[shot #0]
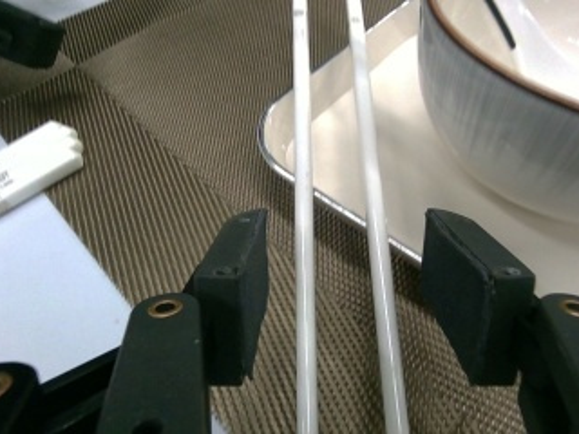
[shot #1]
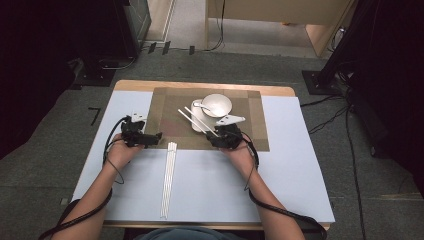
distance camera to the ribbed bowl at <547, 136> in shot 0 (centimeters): 8.4
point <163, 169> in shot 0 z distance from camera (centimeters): 17.1
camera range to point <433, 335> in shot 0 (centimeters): 12.1
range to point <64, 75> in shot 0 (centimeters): 21.6
